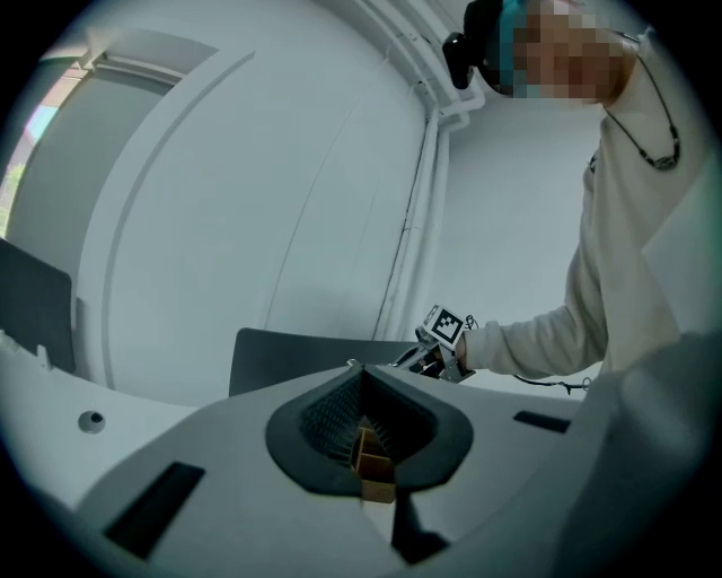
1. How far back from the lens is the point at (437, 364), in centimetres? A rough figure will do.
approx. 32 centimeters
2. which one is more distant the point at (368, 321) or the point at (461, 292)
the point at (461, 292)
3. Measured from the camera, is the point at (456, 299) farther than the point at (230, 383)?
yep
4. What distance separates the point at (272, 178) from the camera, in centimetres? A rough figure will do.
approx. 43 centimeters
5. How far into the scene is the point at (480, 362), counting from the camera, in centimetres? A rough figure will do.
approx. 29 centimeters
